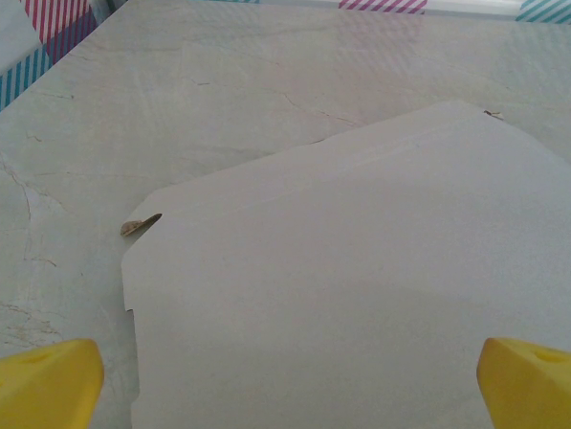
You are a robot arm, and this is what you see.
how far away is the paper box at (368, 294) from the camera in this shot
Approximately 0.171 m.
Compute the depth of the spot at pixel (274, 191) in camera coordinates.
Close to 0.214 m.
Is the spot at pixel (322, 255) further back in the scene than the spot at pixel (367, 8)?
No.
What's the depth of the spot at pixel (445, 398) in this frame?
Depth: 0.142 m.
